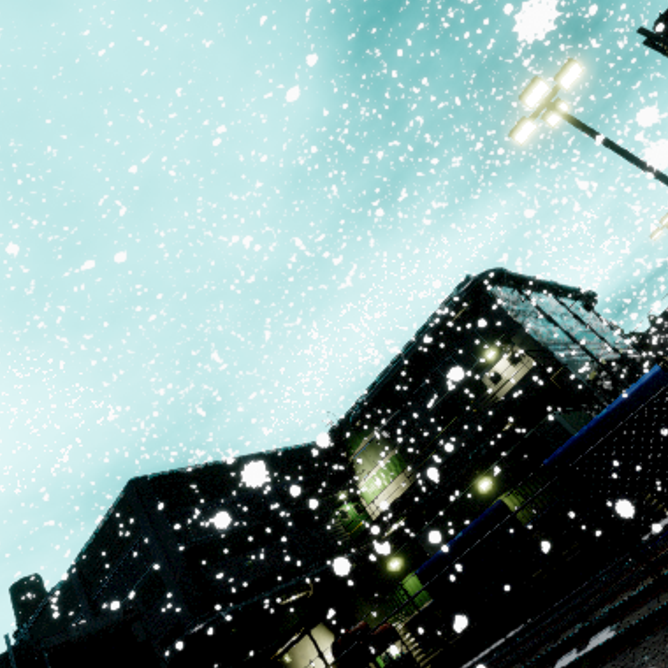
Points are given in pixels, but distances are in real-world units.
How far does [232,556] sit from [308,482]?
29.8 ft

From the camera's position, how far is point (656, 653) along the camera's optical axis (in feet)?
23.7

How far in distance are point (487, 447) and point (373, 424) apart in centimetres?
938

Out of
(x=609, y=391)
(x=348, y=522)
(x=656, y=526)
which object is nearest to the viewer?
(x=656, y=526)

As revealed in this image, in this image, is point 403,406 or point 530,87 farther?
point 403,406

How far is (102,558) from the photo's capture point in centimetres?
3100

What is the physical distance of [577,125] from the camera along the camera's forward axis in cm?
1543

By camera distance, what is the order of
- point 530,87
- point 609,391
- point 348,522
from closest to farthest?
point 530,87 → point 609,391 → point 348,522

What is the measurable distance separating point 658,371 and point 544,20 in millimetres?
15529

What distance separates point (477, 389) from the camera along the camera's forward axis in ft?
115

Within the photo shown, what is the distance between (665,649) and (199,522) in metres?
26.5

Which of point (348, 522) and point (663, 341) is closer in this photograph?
point (348, 522)

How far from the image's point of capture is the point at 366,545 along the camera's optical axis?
35083mm

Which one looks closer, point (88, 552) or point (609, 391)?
point (88, 552)

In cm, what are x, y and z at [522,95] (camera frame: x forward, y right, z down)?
(1514, 495, -639)

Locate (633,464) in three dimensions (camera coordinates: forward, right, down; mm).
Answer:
(15297, 7454, 3250)

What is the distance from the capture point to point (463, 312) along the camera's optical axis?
3446cm

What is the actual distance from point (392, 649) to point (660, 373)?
9797 millimetres

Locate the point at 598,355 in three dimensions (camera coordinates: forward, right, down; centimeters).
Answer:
(4053, 1775, 135)

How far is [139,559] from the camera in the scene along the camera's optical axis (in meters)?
29.1

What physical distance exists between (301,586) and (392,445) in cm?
1204

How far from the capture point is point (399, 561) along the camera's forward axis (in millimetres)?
28853

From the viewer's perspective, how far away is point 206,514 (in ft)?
102
